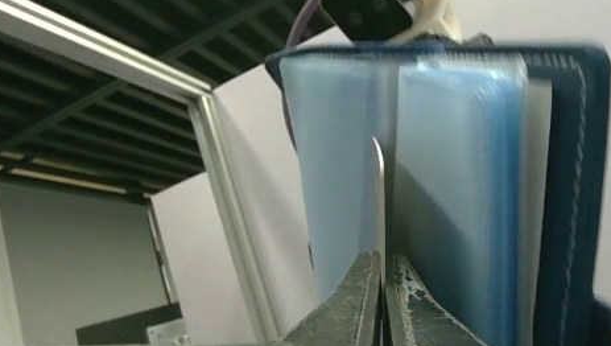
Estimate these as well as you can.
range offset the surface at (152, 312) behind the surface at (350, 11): 0.94 metres.
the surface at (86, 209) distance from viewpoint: 4.02 metres.
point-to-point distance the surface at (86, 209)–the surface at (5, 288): 1.03 metres.
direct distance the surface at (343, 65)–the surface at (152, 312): 1.16 metres.
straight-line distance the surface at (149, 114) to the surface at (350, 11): 3.37 metres.
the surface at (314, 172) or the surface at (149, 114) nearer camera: The surface at (314, 172).
